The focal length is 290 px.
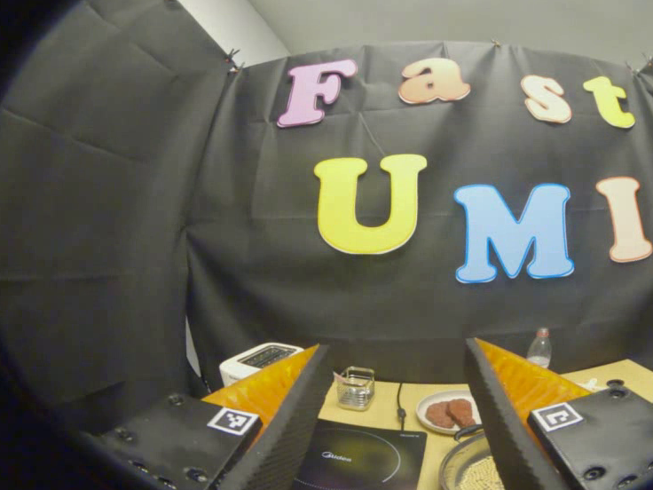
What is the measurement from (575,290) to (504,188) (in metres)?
0.412

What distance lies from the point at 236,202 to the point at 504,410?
1.022m

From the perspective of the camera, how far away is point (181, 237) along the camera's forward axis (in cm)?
99.1

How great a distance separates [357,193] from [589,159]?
792 millimetres

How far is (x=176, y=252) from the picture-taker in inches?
37.80

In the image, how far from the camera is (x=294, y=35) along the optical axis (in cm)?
213.0

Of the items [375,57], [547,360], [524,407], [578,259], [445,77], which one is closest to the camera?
[524,407]

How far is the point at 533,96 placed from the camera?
2.188ft

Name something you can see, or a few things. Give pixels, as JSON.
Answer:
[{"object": "cooktop", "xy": [356, 470]}, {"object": "pot", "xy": [475, 478]}]

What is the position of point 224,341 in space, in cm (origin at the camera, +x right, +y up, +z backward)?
(-39.2, -40.3, -95.8)

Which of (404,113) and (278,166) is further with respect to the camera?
(278,166)

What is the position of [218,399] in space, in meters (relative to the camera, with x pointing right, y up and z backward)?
(-0.048, -0.071, -0.095)

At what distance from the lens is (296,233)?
2.922 feet

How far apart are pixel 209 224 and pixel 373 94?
809 millimetres

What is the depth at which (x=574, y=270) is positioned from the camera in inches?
22.46

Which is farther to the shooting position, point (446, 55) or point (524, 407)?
point (446, 55)

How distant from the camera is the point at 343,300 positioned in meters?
0.827

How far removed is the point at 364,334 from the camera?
0.805 m
